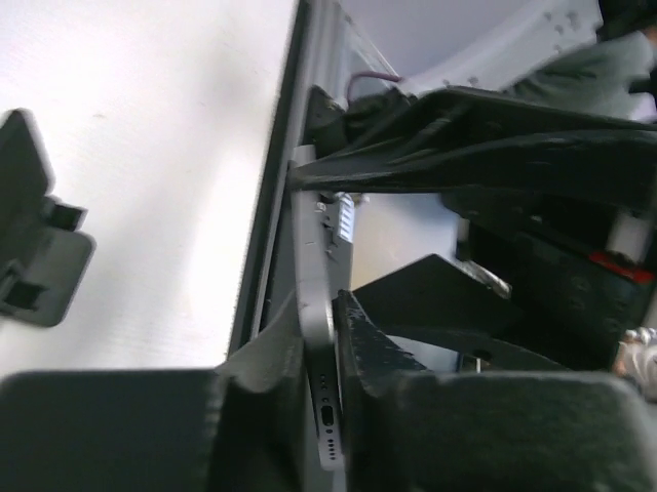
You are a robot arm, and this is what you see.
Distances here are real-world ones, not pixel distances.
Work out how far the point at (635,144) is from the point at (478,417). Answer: approximately 122 mm
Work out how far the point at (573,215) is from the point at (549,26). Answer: approximately 333 mm
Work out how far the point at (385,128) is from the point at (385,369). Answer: approximately 129 mm
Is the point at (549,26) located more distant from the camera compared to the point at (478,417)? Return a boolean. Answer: true
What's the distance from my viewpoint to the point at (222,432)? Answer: approximately 36 mm
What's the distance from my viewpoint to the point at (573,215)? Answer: approximately 167 mm
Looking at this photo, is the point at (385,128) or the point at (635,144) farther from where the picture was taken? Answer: the point at (385,128)
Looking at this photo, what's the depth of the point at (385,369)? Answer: approximately 77 mm
